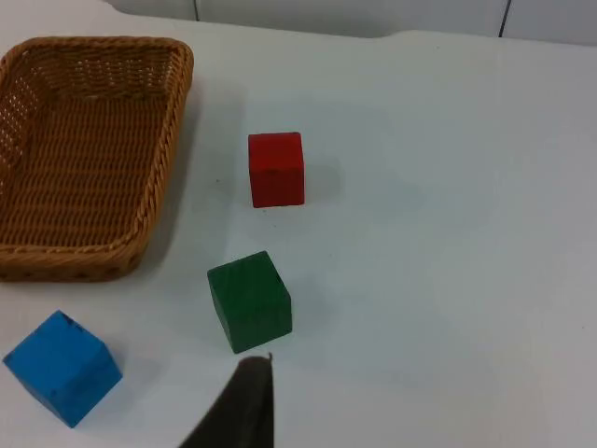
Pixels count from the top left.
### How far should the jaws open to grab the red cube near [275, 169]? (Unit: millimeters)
48 mm

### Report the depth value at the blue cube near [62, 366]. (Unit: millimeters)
380 mm

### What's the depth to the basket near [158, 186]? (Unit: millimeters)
464 mm

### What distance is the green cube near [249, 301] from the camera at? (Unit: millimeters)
409 mm

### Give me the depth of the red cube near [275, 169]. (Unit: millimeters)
497 mm

